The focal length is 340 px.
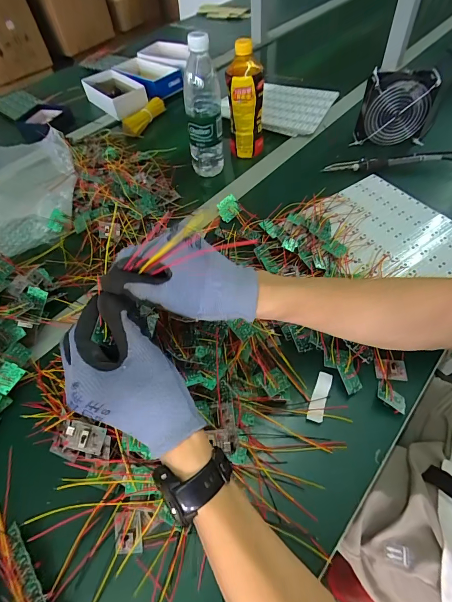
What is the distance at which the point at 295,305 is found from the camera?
33.0cm

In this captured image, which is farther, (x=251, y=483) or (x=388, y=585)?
(x=388, y=585)

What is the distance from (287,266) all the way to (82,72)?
102.6 cm

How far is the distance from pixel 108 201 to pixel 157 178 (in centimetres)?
11.6

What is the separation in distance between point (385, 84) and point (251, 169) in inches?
11.23

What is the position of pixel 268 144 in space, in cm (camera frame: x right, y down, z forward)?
(9.1, -33.7, 73.1)

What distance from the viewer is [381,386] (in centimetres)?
38.8

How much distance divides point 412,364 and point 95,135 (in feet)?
2.652

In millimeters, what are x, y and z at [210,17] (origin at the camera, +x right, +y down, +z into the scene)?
(-60, -1115, 1333)

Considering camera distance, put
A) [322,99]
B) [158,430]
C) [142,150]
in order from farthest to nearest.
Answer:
[322,99]
[142,150]
[158,430]

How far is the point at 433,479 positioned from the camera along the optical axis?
0.437 m

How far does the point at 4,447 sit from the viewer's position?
1.256 ft

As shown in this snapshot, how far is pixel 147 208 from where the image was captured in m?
0.582

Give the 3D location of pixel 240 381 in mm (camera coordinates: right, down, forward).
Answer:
(17, 94, 394)

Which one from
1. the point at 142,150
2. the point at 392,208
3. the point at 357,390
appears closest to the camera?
the point at 357,390

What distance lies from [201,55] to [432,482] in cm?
70.6

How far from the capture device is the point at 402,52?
3.120ft

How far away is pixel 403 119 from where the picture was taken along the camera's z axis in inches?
26.41

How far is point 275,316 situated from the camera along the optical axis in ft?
1.086

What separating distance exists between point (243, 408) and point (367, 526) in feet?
0.795

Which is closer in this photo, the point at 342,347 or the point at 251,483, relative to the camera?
the point at 251,483

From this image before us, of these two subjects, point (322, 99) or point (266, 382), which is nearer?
point (266, 382)

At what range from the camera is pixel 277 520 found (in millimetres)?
330
